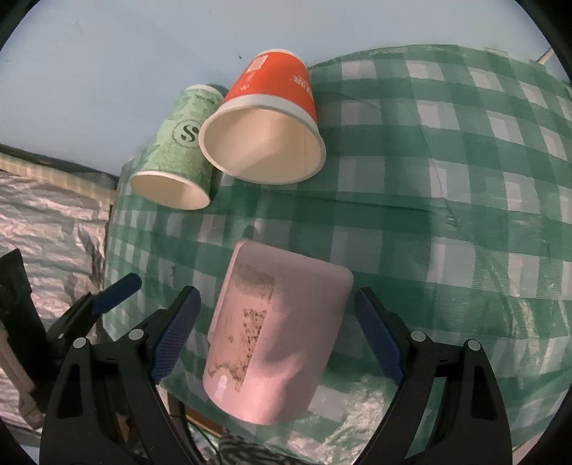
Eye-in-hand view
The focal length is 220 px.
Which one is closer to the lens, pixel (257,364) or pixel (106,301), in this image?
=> pixel (257,364)
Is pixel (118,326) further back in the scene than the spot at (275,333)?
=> yes
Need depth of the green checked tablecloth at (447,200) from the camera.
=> approximately 4.6 inches
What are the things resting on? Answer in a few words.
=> A green checked tablecloth
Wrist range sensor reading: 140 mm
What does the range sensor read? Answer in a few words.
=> 140 mm
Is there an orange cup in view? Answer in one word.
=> Yes
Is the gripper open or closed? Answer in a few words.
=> It is open
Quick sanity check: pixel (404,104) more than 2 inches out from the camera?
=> yes
